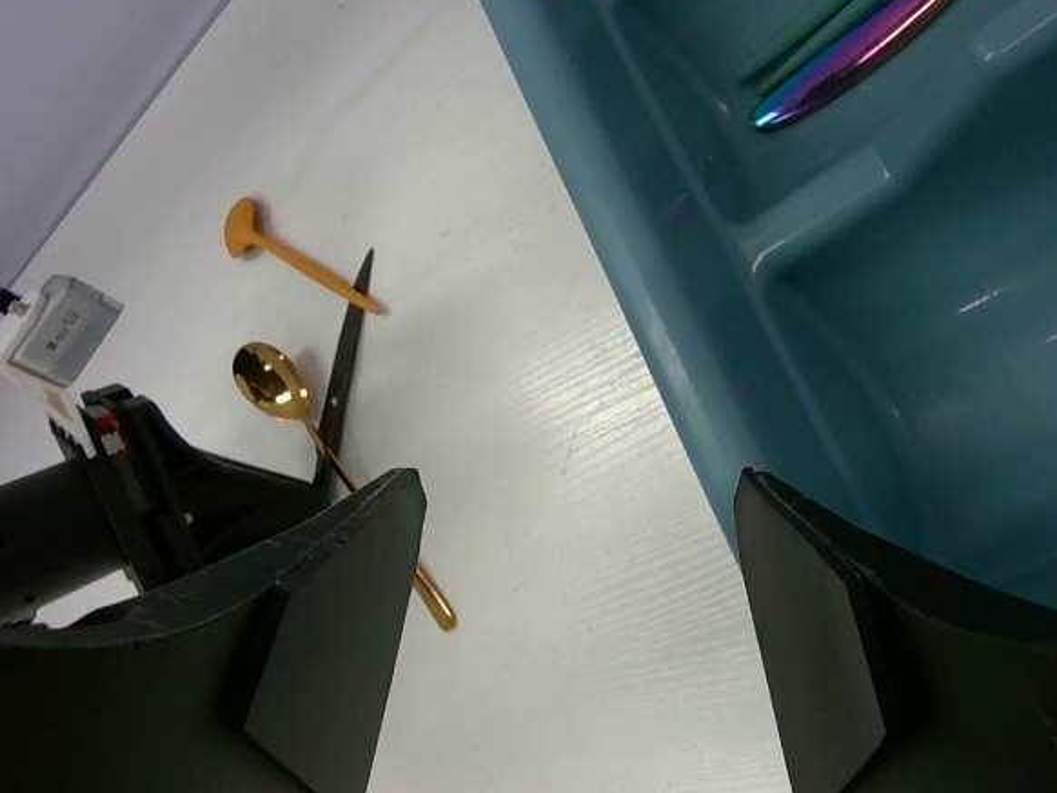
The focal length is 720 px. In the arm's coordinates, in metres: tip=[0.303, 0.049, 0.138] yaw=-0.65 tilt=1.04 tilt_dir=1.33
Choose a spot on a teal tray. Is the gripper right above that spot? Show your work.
Teal tray: at (727, 316)
Going straight down, the gripper lands at: (682, 473)
Offset right in the picture ≈ 0.007 m
Offset up in the picture ≈ 0.043 m
Picture right, in the arm's axes = (cos(yaw), sin(yaw)) = (cos(-0.65), sin(-0.65)) = (0.796, -0.605)
Picture up, in the arm's axes = (-sin(yaw), cos(yaw)) = (0.605, 0.796)
Move = offset right * picture right + offset up * picture up = 0.007 * (0.796, -0.605) + 0.043 * (0.605, 0.796) = (0.032, 0.030) m
Goal = tip + move = (0.303, 0.049) + (0.032, 0.030) = (0.335, 0.079) m
Distance to move = sqrt(0.032^2 + 0.030^2) = 0.044 m
Lined up (within 0.02 m)? 0.044 >= 0.02, so no
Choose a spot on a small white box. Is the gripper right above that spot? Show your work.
Small white box: at (64, 325)
Going straight down, the gripper lands at: (682, 473)
Offset right in the picture ≈ -0.248 m
Offset up in the picture ≈ 0.054 m
Picture right, in the arm's axes = (cos(yaw), sin(yaw)) = (cos(-0.65), sin(-0.65)) = (0.796, -0.605)
Picture up, in the arm's axes = (-sin(yaw), cos(yaw)) = (0.605, 0.796)
Move = offset right * picture right + offset up * picture up = -0.248 * (0.796, -0.605) + 0.054 * (0.605, 0.796) = (-0.165, 0.193) m
Goal = tip + move = (0.303, 0.049) + (-0.165, 0.193) = (0.138, 0.242) m
Distance to move = sqrt((-0.165)^2 + 0.193^2) = 0.254 m
Lined up (within 0.02 m)? 0.254 >= 0.02, so no
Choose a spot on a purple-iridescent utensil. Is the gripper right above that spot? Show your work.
Purple-iridescent utensil: at (872, 46)
Going straight down, the gripper lands at: (682, 473)
Offset right in the picture ≈ 0.034 m
Offset up in the picture ≈ 0.142 m
Picture right, in the arm's axes = (cos(yaw), sin(yaw)) = (cos(-0.65), sin(-0.65)) = (0.796, -0.605)
Picture up, in the arm's axes = (-sin(yaw), cos(yaw)) = (0.605, 0.796)
Move = offset right * picture right + offset up * picture up = 0.034 * (0.796, -0.605) + 0.142 * (0.605, 0.796) = (0.113, 0.092) m
Goal = tip + move = (0.303, 0.049) + (0.113, 0.092) = (0.416, 0.141) m
Distance to move = sqrt(0.113^2 + 0.092^2) = 0.146 m
Lined up (within 0.02 m)? 0.146 >= 0.02, so no
